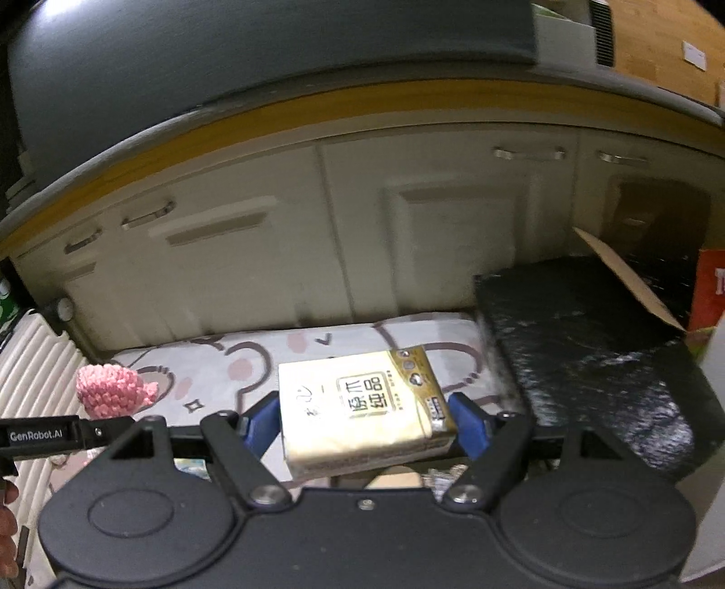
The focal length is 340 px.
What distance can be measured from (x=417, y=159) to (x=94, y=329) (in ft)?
2.288

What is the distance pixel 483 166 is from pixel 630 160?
247mm

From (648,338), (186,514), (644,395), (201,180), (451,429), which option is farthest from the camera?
(201,180)

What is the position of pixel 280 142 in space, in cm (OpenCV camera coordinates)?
(-10.2, -19.7, 34.4)

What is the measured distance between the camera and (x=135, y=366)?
0.522m

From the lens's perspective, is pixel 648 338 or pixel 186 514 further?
pixel 648 338

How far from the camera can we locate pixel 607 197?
0.393 m

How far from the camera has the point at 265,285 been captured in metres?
0.492

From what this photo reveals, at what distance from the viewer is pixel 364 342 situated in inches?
19.55

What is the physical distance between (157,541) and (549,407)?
1.092 ft

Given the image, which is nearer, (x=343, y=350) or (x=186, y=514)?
(x=186, y=514)

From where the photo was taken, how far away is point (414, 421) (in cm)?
11.5

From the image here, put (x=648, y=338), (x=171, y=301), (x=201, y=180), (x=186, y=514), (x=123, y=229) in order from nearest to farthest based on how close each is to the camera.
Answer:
(x=186, y=514), (x=648, y=338), (x=201, y=180), (x=123, y=229), (x=171, y=301)

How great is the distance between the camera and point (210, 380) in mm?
477

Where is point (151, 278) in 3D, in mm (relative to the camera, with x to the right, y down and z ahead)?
(-361, -57, 474)

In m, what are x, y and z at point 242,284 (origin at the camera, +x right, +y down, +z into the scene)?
(-0.194, -0.044, 0.489)

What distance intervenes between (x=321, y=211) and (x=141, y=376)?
0.438 metres

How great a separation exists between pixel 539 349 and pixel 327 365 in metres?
0.294

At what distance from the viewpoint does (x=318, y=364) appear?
5.17 inches

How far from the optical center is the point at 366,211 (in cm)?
42.1

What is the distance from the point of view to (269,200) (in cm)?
40.4

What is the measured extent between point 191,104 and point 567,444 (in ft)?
1.370

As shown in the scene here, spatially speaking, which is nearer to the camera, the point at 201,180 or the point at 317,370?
the point at 317,370
